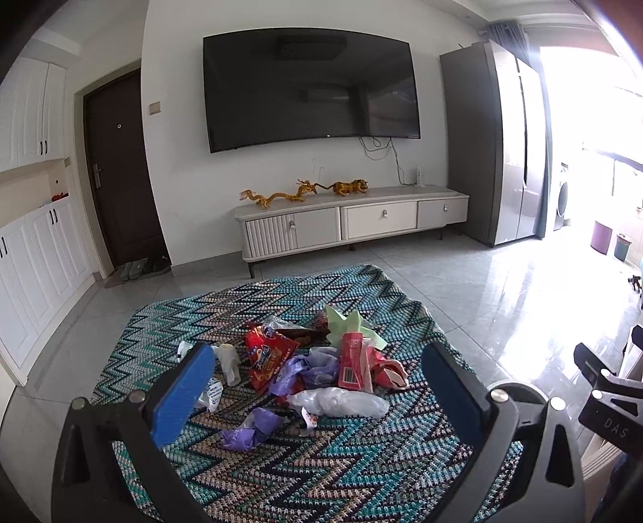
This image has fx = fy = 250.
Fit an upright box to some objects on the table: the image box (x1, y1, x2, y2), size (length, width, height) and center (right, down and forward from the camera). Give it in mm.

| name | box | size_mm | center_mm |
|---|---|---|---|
| white crumpled plastic | [287, 387, 389, 418] | [101, 28, 45] | [20, 154, 232] |

